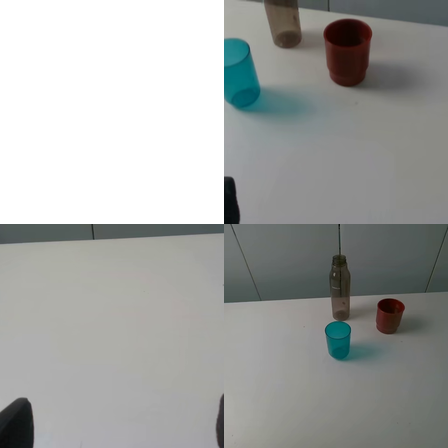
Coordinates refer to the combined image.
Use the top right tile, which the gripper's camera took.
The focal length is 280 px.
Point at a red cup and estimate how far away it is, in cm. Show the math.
Position in the image: (347, 52)
Endpoints: (342, 85), (349, 18)
Size in the image = √((349 - 342)² + (85 - 18)²) = 67 px
True size ≈ 11.7 cm
Depth = focal length · true size / size in the image = 280 · 11.7 / 67 = 48.9 cm
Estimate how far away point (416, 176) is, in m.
0.40
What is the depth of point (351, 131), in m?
0.45
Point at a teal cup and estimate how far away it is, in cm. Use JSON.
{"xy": [232, 72], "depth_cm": 43.0}
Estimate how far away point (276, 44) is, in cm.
59.7
